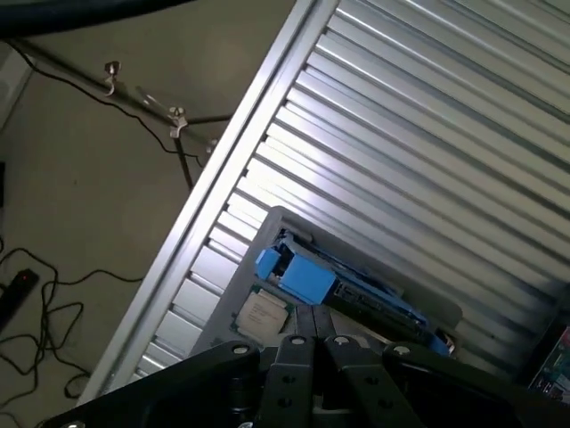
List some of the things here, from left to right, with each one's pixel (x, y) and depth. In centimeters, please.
1. black cable: [45, 343]; 128.8 cm
2. gray plastic tray: [442, 312]; 34.6 cm

